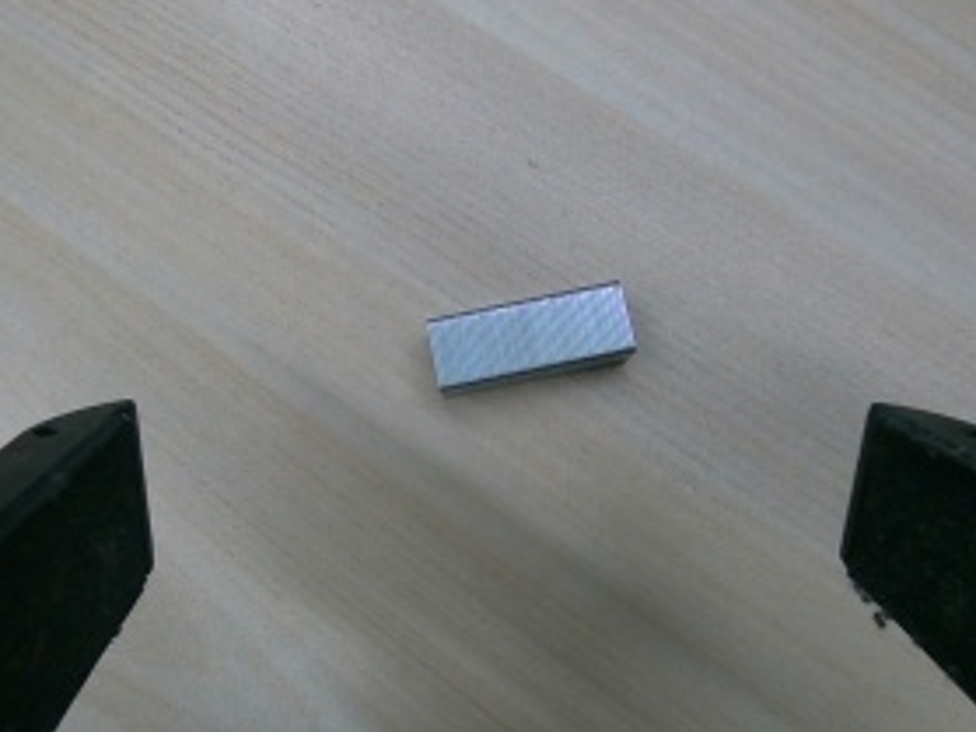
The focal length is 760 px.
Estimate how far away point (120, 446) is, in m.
0.082
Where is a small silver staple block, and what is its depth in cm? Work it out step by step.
Position in the image: (529, 337)
Edge pixels: (430, 359), (633, 318)
Apparent size = √((633 - 430)² + (359 - 318)²) = 207 px
Actual size ≈ 3.5 cm
Distance from the camera = focal length × actual size / apparent size = 760 × 3.5 / 207 = 12.9 cm
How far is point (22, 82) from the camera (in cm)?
15.5
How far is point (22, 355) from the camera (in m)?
0.146
